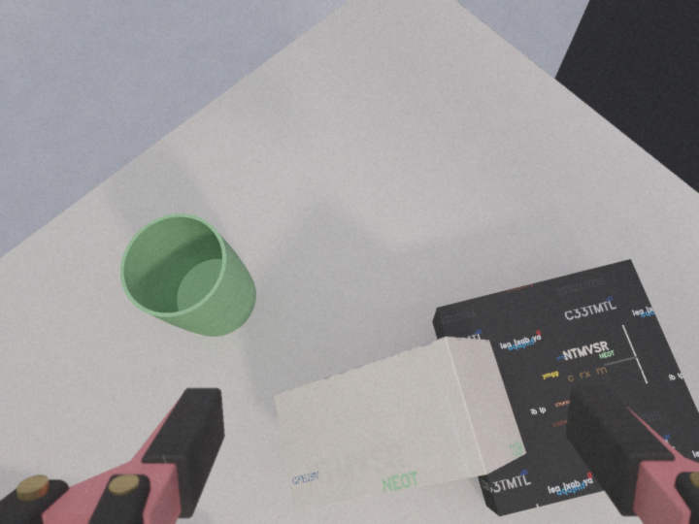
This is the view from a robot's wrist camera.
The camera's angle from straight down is 19 deg.
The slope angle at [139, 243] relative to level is 89 deg.
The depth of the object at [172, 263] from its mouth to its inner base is 5.5 centimeters.
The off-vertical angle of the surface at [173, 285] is 4 deg.
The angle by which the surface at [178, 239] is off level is 89 deg.
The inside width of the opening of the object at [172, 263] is 4.5 centimeters.
